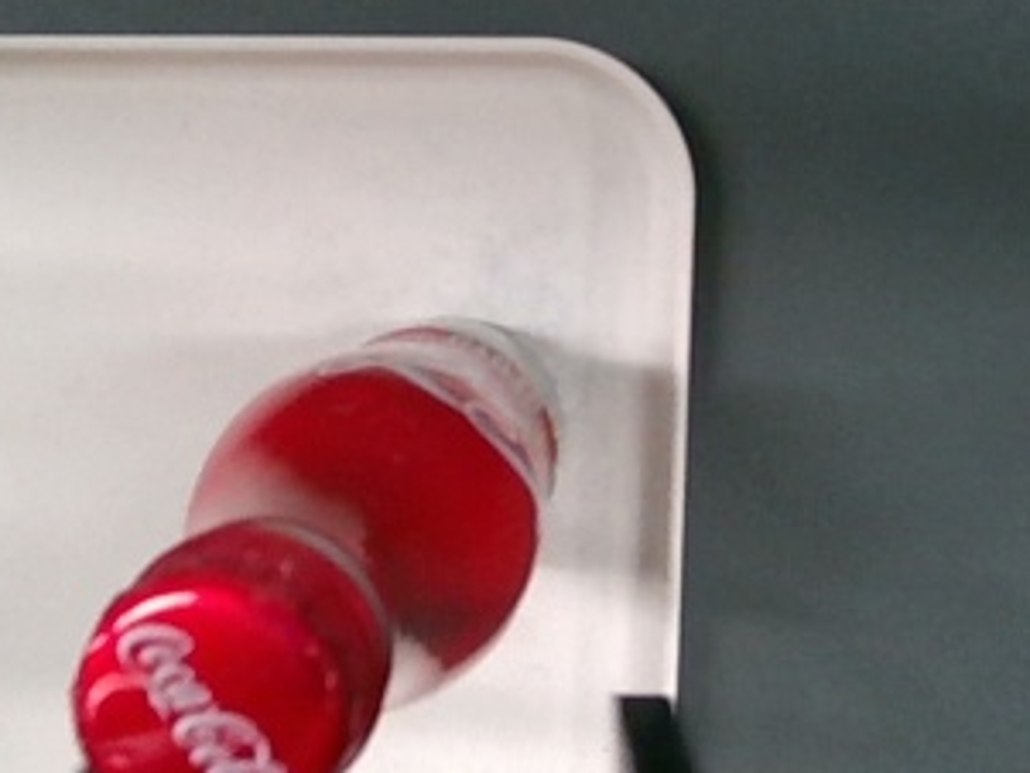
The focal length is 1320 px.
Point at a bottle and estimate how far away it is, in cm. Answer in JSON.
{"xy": [354, 562], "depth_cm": 14.1}
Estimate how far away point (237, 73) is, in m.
0.304
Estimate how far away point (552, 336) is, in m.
0.302
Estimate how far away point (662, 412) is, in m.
0.302
